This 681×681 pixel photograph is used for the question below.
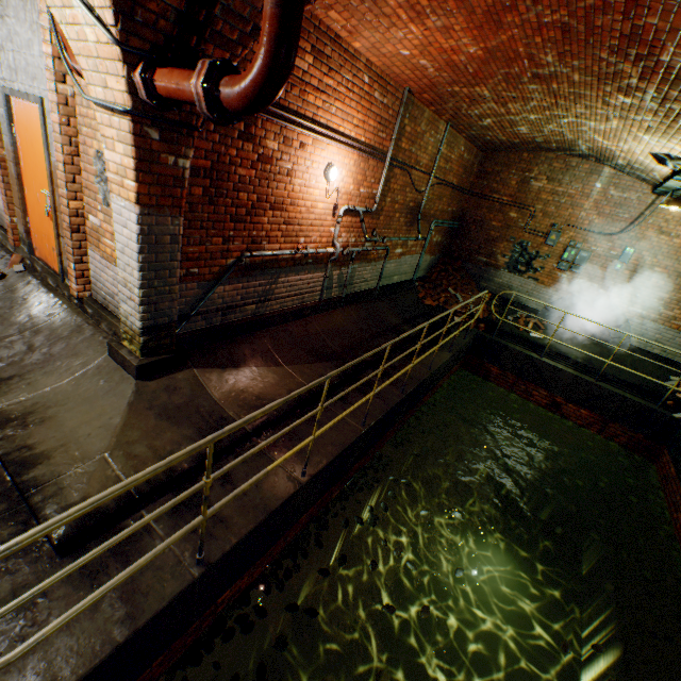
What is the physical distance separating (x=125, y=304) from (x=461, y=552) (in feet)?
31.9

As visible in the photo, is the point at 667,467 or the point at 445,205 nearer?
the point at 667,467

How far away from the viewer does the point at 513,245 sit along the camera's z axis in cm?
1040

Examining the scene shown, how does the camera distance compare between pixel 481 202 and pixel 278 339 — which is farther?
pixel 481 202

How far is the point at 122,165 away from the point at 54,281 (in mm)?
3111

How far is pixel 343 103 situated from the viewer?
4.86m

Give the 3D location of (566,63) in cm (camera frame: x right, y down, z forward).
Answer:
(277, -340, 417)

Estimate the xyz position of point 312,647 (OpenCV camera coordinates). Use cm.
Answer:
(-51, 554, 615)

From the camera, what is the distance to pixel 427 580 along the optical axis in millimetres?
8109

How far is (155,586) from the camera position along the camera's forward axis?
2.48 meters

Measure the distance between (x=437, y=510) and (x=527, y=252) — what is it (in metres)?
8.07

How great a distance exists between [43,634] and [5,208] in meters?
6.22

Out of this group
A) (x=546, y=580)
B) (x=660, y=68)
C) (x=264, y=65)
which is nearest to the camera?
(x=264, y=65)

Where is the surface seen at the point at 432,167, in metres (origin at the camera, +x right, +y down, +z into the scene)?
(2.17, -4.07, 8.02)

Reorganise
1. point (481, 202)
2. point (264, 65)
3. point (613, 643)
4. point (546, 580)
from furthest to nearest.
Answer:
point (481, 202) > point (546, 580) > point (613, 643) > point (264, 65)

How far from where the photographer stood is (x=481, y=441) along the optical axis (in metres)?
10.1

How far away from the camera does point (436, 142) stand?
7637 mm

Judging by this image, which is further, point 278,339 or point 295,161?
point 278,339

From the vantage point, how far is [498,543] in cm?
927

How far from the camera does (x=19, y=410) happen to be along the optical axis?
341 cm

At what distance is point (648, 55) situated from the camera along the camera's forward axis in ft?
11.1

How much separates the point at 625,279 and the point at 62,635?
40.0ft

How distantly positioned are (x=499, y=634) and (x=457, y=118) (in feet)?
36.3
